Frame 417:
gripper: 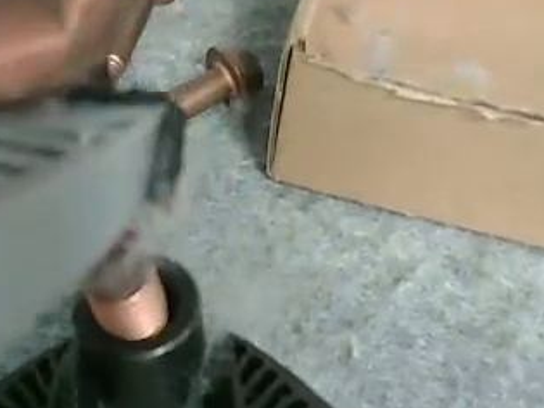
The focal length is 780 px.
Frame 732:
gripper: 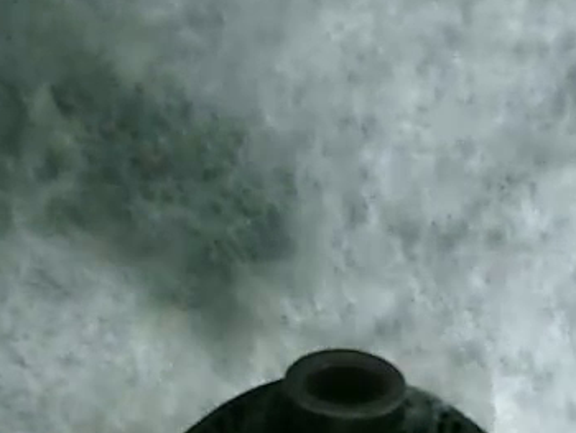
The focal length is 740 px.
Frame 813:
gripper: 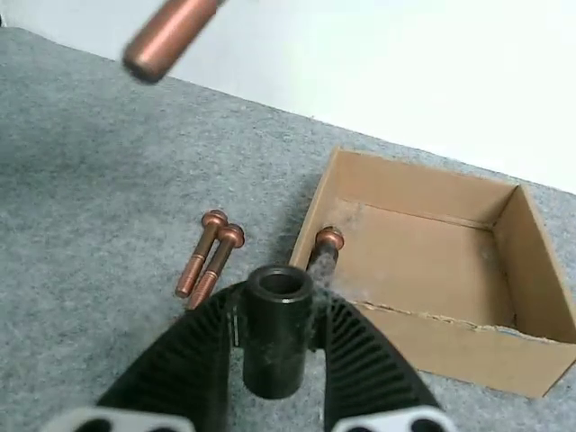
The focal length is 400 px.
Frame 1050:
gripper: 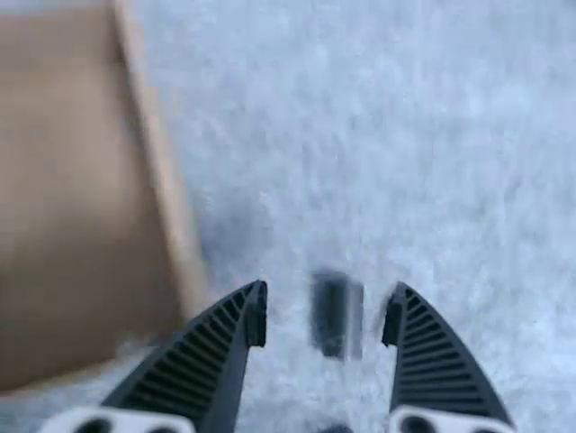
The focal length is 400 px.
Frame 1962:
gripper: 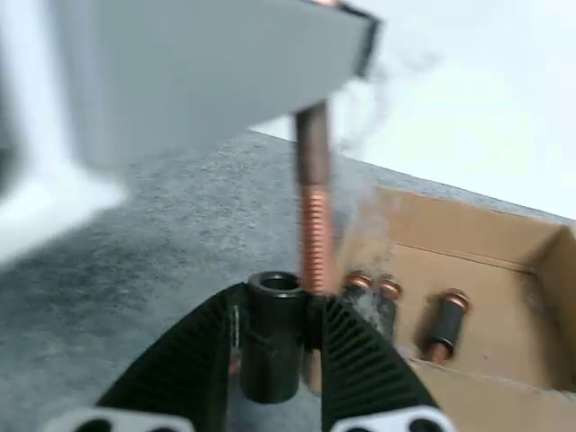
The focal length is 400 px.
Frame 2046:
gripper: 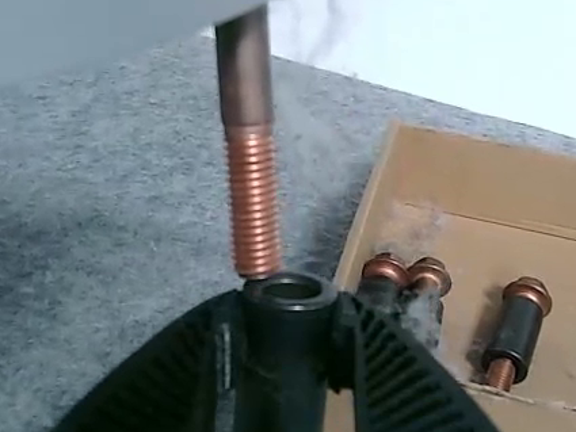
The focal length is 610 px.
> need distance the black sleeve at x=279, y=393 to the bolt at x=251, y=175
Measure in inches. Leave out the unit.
1.7
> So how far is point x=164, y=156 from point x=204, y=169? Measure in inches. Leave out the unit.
1.1
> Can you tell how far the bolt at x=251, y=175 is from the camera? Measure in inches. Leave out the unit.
5.0
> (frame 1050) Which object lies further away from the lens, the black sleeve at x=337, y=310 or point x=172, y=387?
black sleeve at x=337, y=310
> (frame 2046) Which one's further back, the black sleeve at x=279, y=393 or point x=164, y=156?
point x=164, y=156
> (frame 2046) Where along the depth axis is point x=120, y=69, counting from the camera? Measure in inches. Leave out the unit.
18.1
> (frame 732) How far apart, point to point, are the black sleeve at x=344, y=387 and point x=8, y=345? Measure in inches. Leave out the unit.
3.2
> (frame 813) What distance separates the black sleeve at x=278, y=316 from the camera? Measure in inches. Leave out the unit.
4.2
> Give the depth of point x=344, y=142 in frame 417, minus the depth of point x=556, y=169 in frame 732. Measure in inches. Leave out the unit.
2.4
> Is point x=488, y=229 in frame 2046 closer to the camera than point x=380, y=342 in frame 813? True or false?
False.
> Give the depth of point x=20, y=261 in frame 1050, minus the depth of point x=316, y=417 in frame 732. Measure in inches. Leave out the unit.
3.4
